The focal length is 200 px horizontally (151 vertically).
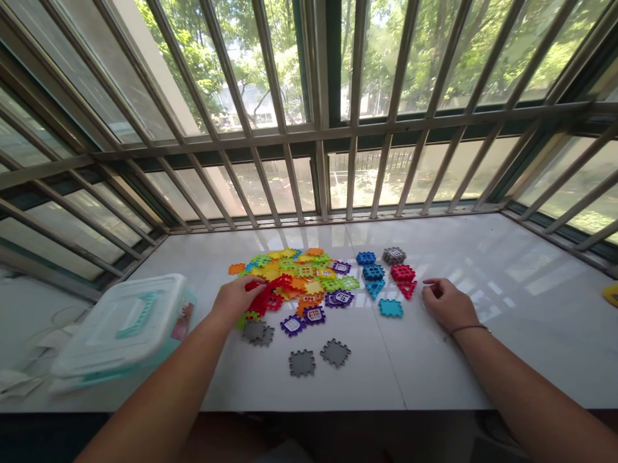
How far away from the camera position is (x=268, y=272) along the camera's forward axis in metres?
0.603

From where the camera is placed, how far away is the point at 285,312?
1.659 feet

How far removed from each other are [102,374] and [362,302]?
58.0cm

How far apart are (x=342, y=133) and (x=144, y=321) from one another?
767mm

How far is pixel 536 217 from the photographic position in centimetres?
73.3

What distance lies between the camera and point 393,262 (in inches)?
23.88

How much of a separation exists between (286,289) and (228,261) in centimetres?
46.4

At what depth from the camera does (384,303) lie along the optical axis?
1.642 feet

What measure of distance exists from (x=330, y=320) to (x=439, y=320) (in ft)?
0.783

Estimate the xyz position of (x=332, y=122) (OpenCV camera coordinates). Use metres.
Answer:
(0.066, -0.415, 0.587)

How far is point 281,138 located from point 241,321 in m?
0.650

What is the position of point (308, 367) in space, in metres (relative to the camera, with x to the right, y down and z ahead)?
(-0.002, 0.365, 0.395)

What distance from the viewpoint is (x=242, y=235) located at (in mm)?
890

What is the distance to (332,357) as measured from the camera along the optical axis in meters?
0.406

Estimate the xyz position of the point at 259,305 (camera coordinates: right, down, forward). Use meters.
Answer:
(-0.133, 0.261, 0.521)

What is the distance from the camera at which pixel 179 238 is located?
87.5cm

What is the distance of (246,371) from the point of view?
1.314 ft
